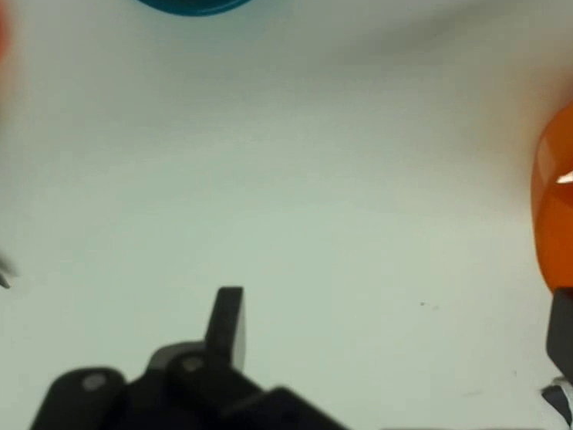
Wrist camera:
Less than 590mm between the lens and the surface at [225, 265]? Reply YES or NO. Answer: YES
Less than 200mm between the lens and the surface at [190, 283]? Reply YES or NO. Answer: NO
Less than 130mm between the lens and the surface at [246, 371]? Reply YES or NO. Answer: NO
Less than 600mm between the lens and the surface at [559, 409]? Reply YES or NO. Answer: YES
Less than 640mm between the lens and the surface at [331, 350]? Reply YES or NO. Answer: YES
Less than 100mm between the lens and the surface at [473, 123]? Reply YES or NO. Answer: NO
